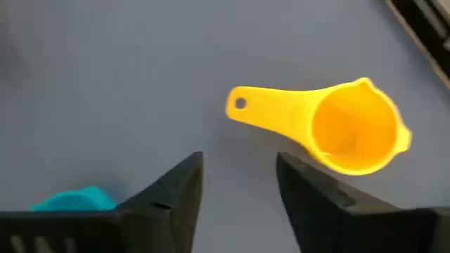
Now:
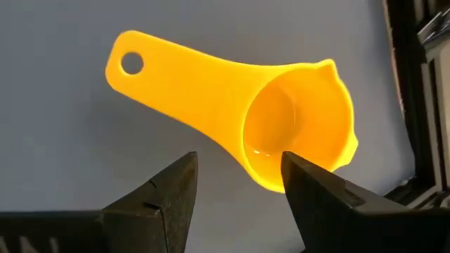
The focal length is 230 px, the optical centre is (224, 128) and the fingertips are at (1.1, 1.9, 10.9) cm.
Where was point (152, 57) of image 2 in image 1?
[250, 98]
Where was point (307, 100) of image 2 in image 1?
[358, 110]
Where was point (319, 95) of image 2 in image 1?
[364, 103]
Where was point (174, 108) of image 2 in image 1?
[270, 125]
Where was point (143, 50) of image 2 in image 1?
[245, 95]
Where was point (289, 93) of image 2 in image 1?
[340, 107]
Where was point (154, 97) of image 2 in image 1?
[258, 120]
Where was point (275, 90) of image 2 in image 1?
[330, 106]
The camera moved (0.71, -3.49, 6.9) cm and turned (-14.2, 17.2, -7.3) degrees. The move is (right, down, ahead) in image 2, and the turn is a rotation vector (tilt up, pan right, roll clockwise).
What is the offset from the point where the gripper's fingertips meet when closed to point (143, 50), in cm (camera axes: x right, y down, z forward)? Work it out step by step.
In image 1: (245, 95)
Lens distortion: small
Without the rotation = (245, 95) rotated by (14.2, -17.2, 7.3) degrees = (182, 31)
Disparity in x = 182 - 143 = 39 px
Pixels from centre = 182 - 224 = -42 px
Depth = (focal length * move right - pixels from centre * move ahead) / disparity = (230 * 0.71 - (-42) * 6.9) / 39 = (163.3 - (-289.8)) / 39 = 453.1 / 39 = 11.6 cm
Right of the camera = (x - centre x) * depth / focal length = (143 - 224) * 11.6 / 230 = -4.1 cm
Down from the camera = (y - centre y) * depth / focal length = (50 - 128) * 11.6 / 230 = -3.9 cm
Offset = (right, down, depth) - fingertips = (-4.1, -3.9, 11.6) - (1.1, 1.9, 10.9) = (-5.2, -5.8, 0.7) cm
Between the fingers? no
